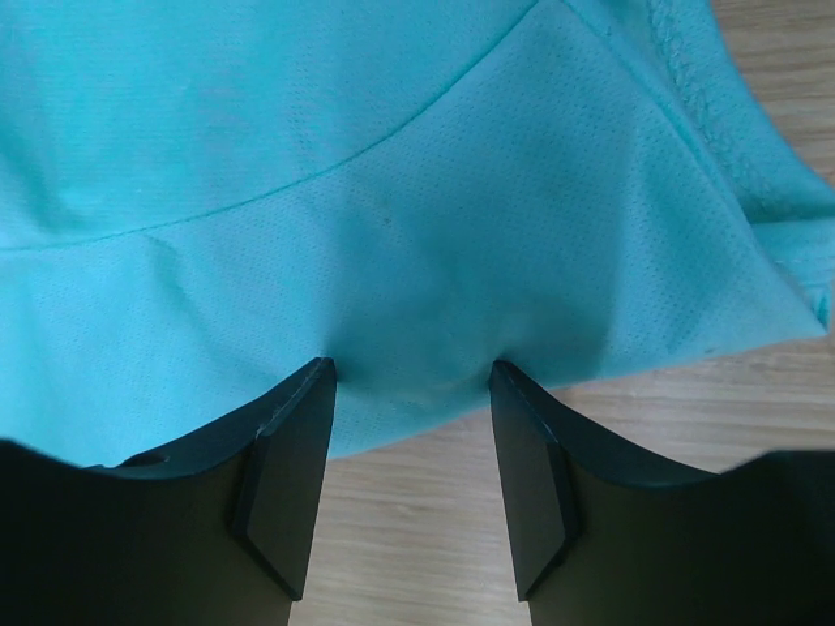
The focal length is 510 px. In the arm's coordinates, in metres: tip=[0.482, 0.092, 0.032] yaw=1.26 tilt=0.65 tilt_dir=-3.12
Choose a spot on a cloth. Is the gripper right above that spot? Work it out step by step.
Cloth: pixel (419, 192)
Going straight down, the gripper lands at: (411, 371)
Gap right in the picture: about 0.002 m
Gap up in the picture: about 0.051 m
Picture right, in the arm's axes = (cos(yaw), sin(yaw)) = (cos(1.26), sin(1.26)) = (0.306, 0.952)
Picture up, in the arm's axes = (-sin(yaw), cos(yaw)) = (-0.952, 0.306)
Move = gap right * picture right + gap up * picture up = 0.002 * (0.306, 0.952) + 0.051 * (-0.952, 0.306) = (-0.048, 0.018) m
Target = tip + move = (0.482, 0.092) + (-0.048, 0.018) = (0.434, 0.110) m
Length of the move = sqrt((-0.048)^2 + 0.018^2) = 0.051 m
Lined up (within 0.02 m)? 0.051 >= 0.02, so no
